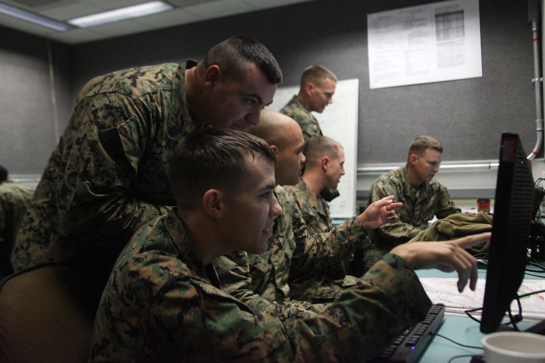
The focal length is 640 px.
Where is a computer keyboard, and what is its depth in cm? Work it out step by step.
Pixel: (414, 339)
Opposite edges: (372, 362), (444, 311)
Span in pixels = sqrt((444 - 372)^2 + (362 - 311)^2) = 88 px
Real span ≈ 17.9 cm
Distance from the camera = focal length * real span / span in pixels = 640 * 17.9 / 88 = 130.2 cm
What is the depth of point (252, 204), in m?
1.368
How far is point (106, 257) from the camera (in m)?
1.762
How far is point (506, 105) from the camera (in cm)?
434.6
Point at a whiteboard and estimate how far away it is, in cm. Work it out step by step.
Pixel: (339, 132)
Opposite edges: (336, 82), (354, 214)
Span in pixels = sqrt((354 - 336)^2 + (214 - 82)^2) = 133 px
Real span ≈ 103.2 cm
Distance from the camera = focal length * real span / span in pixels = 640 * 103.2 / 133 = 496.6 cm
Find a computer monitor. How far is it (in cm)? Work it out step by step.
Pixel: (508, 233)
Opposite edges: (496, 331), (519, 137)
Span in pixels = sqrt((519 - 496)^2 + (331 - 137)^2) = 195 px
Real span ≈ 36.4 cm
Distance from the camera = focal length * real span / span in pixels = 640 * 36.4 / 195 = 119.5 cm
